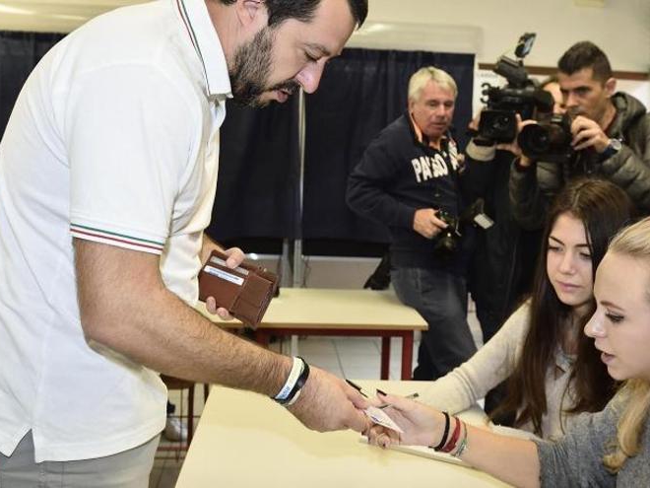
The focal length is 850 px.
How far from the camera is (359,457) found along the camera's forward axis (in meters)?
1.94

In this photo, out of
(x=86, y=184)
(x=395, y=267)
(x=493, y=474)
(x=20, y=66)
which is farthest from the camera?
(x=20, y=66)

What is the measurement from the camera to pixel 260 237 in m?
6.19

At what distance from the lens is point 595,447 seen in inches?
67.8

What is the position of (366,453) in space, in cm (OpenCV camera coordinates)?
(10, 49, 197)

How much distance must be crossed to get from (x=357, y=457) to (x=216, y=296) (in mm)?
575

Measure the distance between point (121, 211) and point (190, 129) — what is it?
16 cm

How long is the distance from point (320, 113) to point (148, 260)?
502 centimetres

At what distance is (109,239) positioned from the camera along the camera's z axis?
1.13 m

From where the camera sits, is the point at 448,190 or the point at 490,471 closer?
the point at 490,471

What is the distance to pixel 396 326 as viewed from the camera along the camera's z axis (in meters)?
3.58

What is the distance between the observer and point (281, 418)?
87.2 inches

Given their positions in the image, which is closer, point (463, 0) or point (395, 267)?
point (395, 267)

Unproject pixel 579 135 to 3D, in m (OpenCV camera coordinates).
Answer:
(0.96, -0.41, 3.15)

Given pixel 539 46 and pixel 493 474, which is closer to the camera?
pixel 493 474

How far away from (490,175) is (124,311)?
3.01 m

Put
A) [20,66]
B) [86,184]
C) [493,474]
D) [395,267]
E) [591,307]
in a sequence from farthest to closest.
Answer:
[20,66]
[395,267]
[591,307]
[493,474]
[86,184]

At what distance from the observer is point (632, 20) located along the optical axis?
656 centimetres

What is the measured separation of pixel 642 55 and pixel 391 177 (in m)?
3.58

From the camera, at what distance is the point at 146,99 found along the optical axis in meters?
1.15

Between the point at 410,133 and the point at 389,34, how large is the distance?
237 cm

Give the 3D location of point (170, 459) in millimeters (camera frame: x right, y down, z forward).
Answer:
(-711, 995, 3917)

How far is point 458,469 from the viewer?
74.4 inches
